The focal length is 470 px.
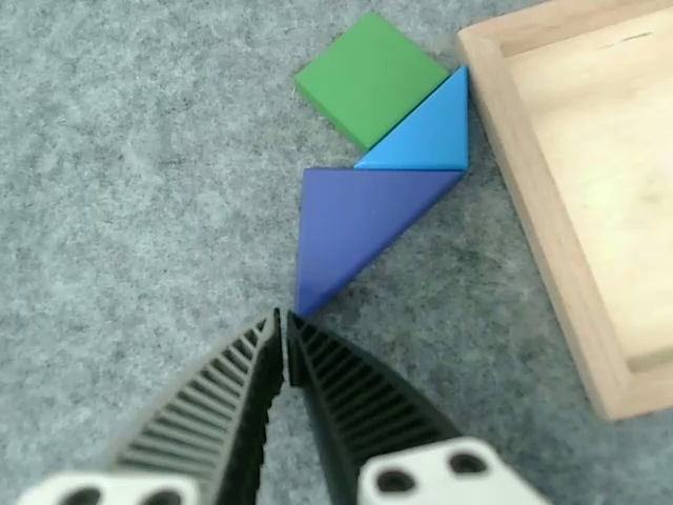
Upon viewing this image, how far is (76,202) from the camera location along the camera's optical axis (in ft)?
0.531

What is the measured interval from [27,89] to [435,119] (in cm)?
14.9

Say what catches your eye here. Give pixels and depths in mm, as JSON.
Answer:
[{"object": "purple triangle", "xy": [352, 225], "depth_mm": 139}]

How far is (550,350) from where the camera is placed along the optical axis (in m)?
0.133

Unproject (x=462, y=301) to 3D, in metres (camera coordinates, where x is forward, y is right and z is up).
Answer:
(0.139, 0.037, -0.014)

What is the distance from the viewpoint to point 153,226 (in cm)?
15.6

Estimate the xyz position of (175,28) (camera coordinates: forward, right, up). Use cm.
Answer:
(17.4, -5.8, 8.2)

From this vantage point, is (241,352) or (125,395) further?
(125,395)

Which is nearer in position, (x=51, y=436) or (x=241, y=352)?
(x=241, y=352)

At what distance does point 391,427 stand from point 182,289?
0.090 meters

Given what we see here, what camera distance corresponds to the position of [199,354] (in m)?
0.145

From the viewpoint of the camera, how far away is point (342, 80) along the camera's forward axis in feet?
0.491

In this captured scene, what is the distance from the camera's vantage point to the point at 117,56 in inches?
6.86

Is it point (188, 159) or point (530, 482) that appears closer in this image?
point (530, 482)

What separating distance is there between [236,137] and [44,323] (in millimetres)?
86

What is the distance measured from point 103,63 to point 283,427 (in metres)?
0.143

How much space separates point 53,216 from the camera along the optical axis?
0.162 metres

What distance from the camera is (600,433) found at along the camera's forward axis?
127mm
